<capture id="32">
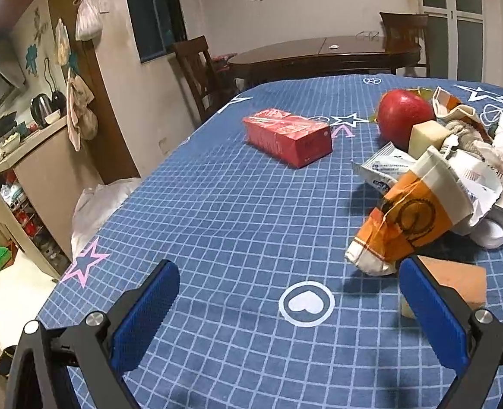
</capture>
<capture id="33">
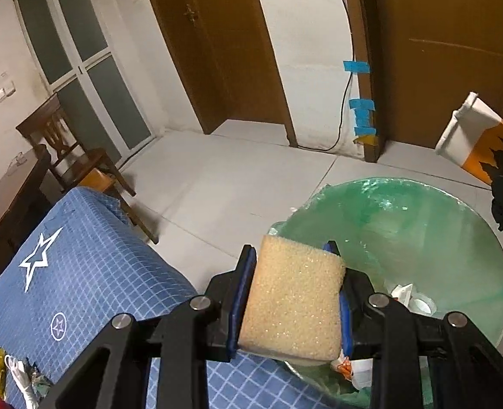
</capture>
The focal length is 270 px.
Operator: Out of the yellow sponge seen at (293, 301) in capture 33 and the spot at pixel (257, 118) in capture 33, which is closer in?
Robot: yellow sponge seen at (293, 301) in capture 33
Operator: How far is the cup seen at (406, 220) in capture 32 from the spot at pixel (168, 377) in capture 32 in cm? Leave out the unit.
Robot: 18.0
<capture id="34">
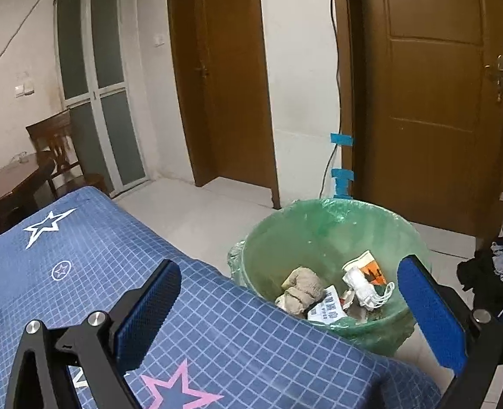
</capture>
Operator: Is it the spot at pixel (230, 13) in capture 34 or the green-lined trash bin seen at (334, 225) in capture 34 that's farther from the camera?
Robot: spot at pixel (230, 13) in capture 34
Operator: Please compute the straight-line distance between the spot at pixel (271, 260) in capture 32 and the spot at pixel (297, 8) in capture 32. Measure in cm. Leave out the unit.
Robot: 227.2
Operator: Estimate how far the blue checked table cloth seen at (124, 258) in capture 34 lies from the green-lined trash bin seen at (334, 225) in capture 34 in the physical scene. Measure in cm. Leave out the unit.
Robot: 32.6
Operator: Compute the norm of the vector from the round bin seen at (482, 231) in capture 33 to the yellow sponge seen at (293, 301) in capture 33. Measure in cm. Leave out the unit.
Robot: 24.1
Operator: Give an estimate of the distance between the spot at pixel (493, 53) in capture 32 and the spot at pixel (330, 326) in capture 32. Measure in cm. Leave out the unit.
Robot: 277.0
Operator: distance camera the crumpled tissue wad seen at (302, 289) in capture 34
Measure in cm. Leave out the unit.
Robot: 32.7
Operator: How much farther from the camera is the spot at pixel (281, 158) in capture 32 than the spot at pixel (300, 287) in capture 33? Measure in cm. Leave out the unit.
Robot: 23.8
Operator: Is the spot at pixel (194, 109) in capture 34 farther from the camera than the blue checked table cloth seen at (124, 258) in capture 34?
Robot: Yes.
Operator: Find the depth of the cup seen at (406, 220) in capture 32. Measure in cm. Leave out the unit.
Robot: 13.6
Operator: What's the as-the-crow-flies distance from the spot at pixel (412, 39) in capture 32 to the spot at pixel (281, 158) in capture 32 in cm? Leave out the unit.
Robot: 214.8
